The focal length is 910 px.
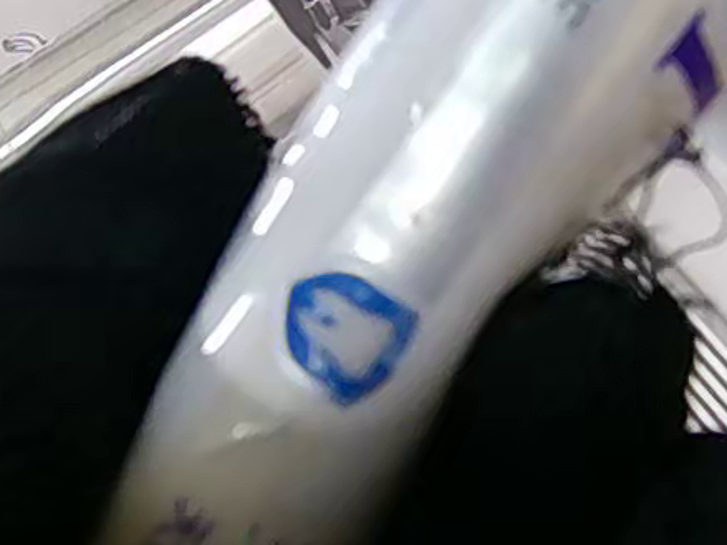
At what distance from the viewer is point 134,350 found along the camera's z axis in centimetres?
7.2

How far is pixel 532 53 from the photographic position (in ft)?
0.21

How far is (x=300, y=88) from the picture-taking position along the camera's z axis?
0.55 meters

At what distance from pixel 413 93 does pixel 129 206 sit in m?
0.03

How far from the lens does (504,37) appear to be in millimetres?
65

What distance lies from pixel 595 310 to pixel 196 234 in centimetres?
3.4

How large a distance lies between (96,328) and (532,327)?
34mm

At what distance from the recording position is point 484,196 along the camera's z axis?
0.07 m

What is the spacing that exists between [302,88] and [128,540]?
0.49 m

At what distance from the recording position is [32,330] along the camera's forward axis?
0.228 feet

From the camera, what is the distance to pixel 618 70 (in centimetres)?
6.5

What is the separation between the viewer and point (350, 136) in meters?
0.07

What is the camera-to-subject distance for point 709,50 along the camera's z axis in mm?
67

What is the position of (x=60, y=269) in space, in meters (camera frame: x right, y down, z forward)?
(-0.023, 0.000, 0.072)

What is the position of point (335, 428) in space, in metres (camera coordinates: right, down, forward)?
(-0.002, 0.012, 0.070)

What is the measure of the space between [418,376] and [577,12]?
0.03 m

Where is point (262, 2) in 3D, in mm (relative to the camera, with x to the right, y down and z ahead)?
(-64, -176, 595)

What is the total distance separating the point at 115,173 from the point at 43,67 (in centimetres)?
61.3
